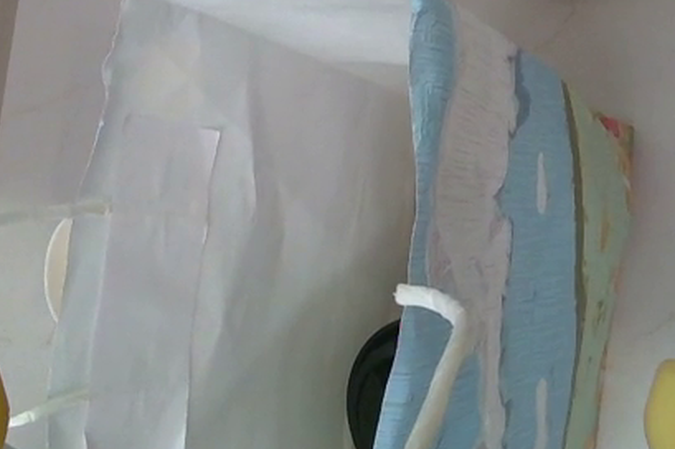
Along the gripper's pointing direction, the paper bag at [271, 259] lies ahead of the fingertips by 0.17 m.
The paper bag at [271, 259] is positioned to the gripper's left.
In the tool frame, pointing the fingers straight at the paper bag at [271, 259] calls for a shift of 0.02 m left and 0.10 m down.
